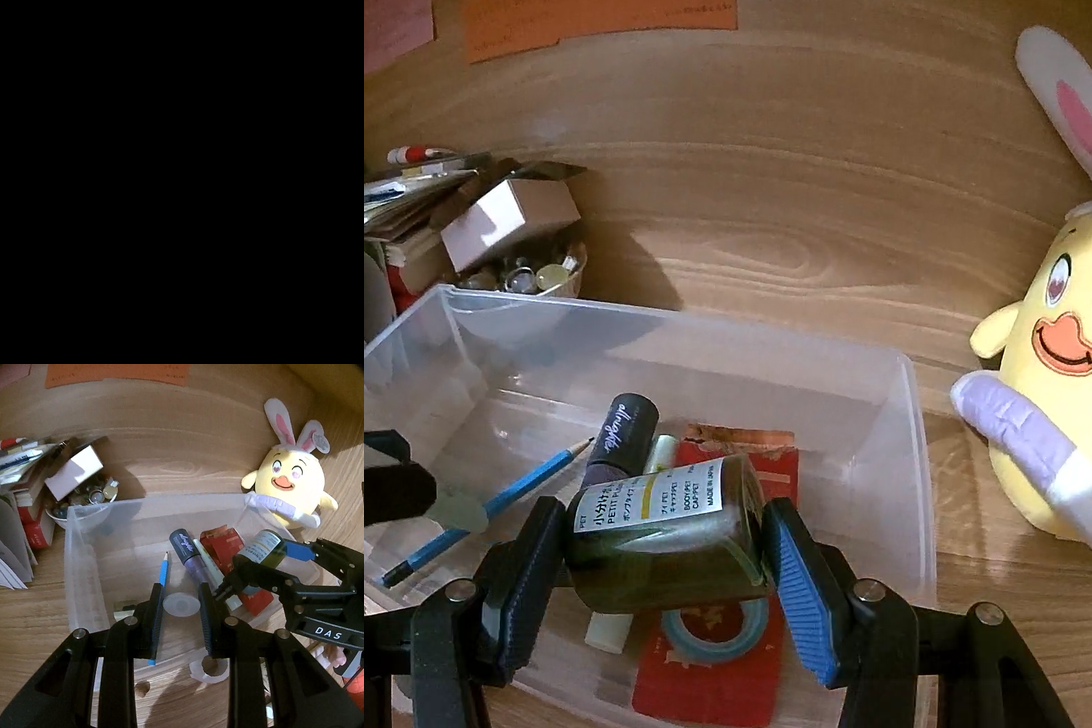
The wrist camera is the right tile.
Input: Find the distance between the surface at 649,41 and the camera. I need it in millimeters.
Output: 211 millimeters
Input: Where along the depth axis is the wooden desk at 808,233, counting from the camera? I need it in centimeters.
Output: 27.3 centimeters
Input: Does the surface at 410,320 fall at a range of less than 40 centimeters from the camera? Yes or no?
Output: yes
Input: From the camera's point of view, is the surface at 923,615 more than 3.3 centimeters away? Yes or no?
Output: yes
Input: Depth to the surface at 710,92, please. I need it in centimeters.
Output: 22.9 centimeters
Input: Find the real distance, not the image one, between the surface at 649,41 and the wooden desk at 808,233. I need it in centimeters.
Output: 16.3 centimeters
